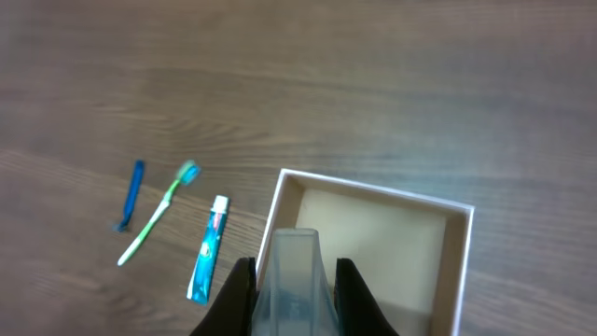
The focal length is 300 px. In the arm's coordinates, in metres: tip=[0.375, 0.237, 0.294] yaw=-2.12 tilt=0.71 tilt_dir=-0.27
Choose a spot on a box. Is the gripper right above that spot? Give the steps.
Box: pixel (395, 229)
Spot straight below the gripper: (352, 252)
Gap right in the image ~ 0.054 m
Gap up in the image ~ 0.029 m
Image right, in the arm's axes = (cos(yaw), sin(yaw)) = (cos(-2.12), sin(-2.12)) = (-0.522, -0.853)
Image up, in the arm's axes = (-sin(yaw), cos(yaw)) = (0.853, -0.522)
Move = gap right * image right + gap up * image up = 0.054 * (-0.522, -0.853) + 0.029 * (0.853, -0.522) = (-0.003, -0.061) m
Goal = tip + move = (0.375, 0.237) + (-0.003, -0.061) = (0.372, 0.176) m
Length of the move = sqrt((-0.003)**2 + (-0.061)**2) = 0.061 m
Lined up (within 0.02 m)? 0.061 >= 0.02, so no
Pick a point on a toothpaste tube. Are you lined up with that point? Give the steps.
Toothpaste tube: pixel (198, 292)
Spot straight below the gripper: (352, 252)
Gap right in the image ~ -0.209 m
Gap up in the image ~ -0.054 m
Image right, in the arm's axes = (cos(yaw), sin(yaw)) = (cos(-2.12), sin(-2.12)) = (-0.522, -0.853)
Image up, in the arm's axes = (-sin(yaw), cos(yaw)) = (0.853, -0.522)
Move = gap right * image right + gap up * image up = -0.209 * (-0.522, -0.853) + (-0.054) * (0.853, -0.522) = (0.063, 0.206) m
Goal = tip + move = (0.375, 0.237) + (0.063, 0.206) = (0.438, 0.443) m
Length of the move = sqrt(0.063**2 + 0.206**2) = 0.215 m
Lined up (within 0.02 m)? 0.215 >= 0.02, so no
